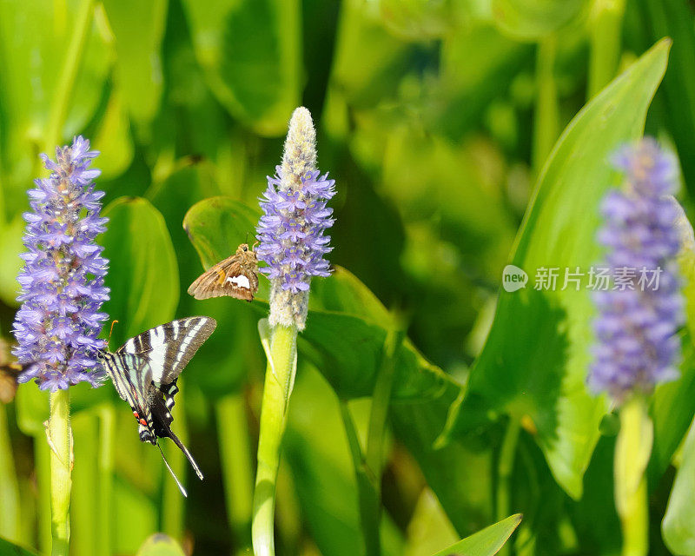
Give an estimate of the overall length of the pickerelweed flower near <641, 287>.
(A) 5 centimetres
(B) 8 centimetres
(B)
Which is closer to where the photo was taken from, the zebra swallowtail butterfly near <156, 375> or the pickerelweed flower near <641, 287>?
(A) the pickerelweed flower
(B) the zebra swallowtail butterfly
(A)
